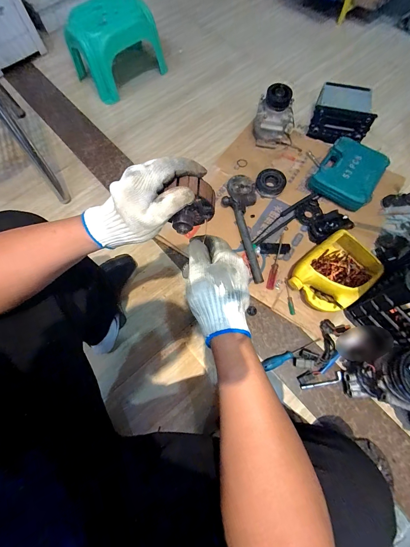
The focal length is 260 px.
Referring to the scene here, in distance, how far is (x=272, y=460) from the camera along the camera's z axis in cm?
22.4

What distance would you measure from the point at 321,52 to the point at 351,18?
0.384m

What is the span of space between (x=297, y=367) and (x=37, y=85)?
1.586m

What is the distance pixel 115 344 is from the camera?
77.3 cm

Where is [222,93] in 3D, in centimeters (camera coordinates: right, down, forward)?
(8.5, -86.6, 123.3)

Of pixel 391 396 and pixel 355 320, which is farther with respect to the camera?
pixel 355 320

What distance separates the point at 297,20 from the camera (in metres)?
1.447

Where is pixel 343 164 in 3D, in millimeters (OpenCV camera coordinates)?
(494, -389, 915)

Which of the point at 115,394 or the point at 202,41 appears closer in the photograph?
the point at 115,394

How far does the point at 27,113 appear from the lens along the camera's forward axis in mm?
1107

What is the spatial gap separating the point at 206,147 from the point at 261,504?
1128mm

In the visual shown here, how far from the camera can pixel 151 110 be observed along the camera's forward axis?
116.0cm

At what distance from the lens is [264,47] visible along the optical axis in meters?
1.362

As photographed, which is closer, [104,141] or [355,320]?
[355,320]

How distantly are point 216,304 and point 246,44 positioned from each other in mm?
1696

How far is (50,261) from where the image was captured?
30.7cm

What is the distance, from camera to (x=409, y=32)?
1389mm

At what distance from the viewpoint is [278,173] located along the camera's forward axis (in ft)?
3.101

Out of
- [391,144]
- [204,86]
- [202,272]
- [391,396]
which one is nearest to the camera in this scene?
[202,272]

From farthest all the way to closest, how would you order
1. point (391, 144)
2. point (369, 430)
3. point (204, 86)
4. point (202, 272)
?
point (204, 86) > point (391, 144) > point (369, 430) > point (202, 272)

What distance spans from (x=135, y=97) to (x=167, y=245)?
2.645ft

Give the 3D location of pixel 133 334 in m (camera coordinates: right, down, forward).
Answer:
(-0.220, 0.187, 0.783)

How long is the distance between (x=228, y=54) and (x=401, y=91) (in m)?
0.874
